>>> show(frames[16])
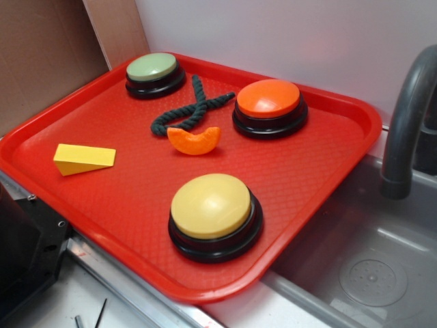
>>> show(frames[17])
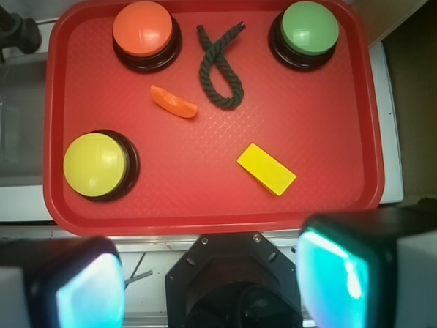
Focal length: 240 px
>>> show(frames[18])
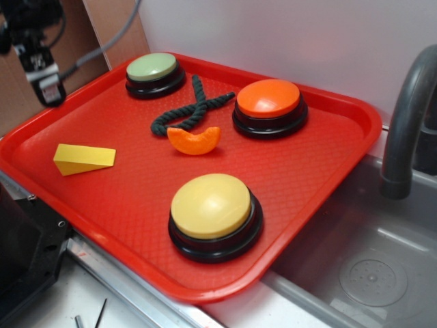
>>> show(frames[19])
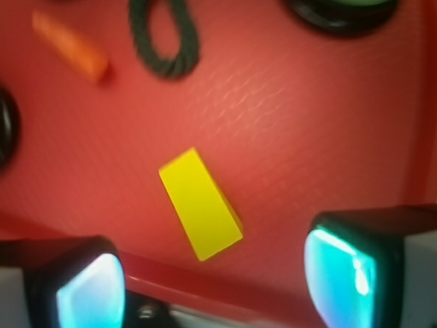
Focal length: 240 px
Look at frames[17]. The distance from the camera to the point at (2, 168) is 11.5 inches.
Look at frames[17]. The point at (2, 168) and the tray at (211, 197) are 11.0 inches apart.
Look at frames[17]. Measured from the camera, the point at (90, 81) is 11.6 inches away.
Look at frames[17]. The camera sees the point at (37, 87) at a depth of 11.8 inches.
